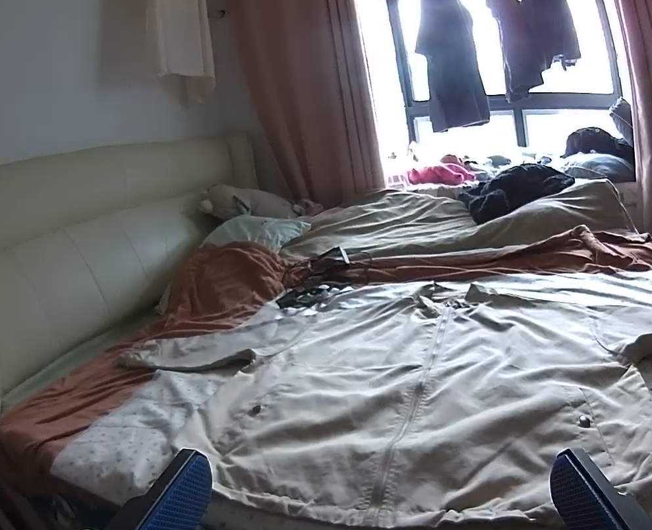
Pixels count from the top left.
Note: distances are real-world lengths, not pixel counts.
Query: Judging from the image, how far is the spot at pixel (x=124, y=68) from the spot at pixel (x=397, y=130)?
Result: 64 in
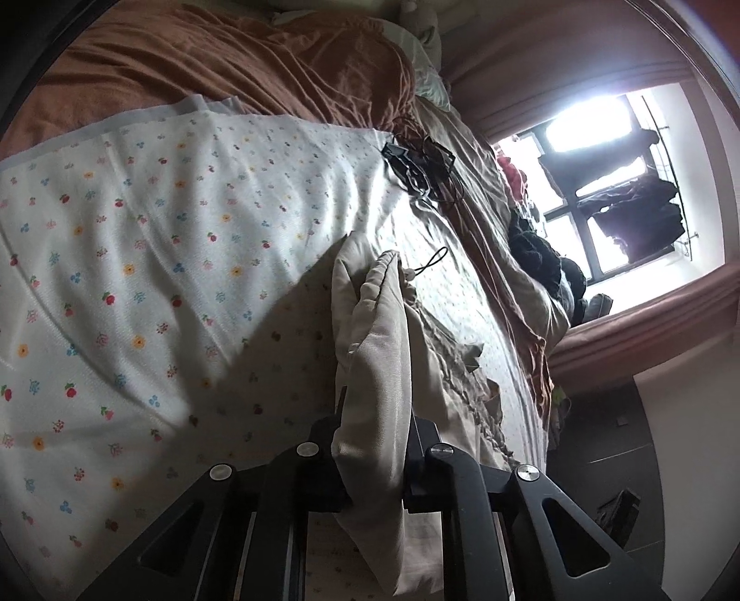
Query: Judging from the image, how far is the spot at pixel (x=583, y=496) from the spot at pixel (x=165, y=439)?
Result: 78 in
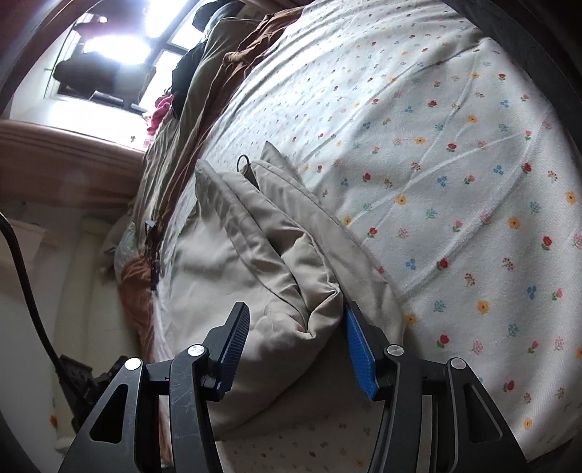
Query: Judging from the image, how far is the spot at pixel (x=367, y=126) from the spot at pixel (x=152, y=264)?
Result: 41 in
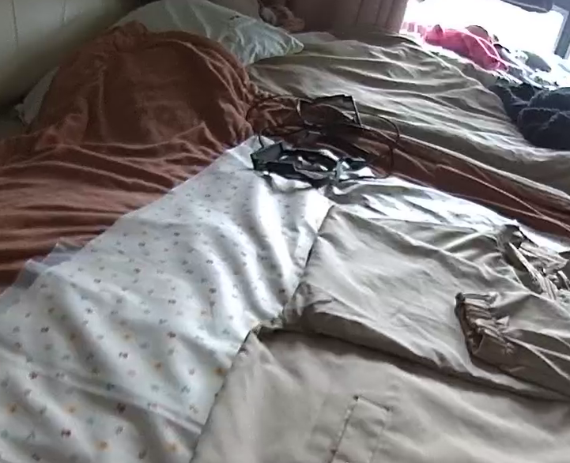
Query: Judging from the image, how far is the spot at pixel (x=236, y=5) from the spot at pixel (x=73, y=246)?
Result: 43 in
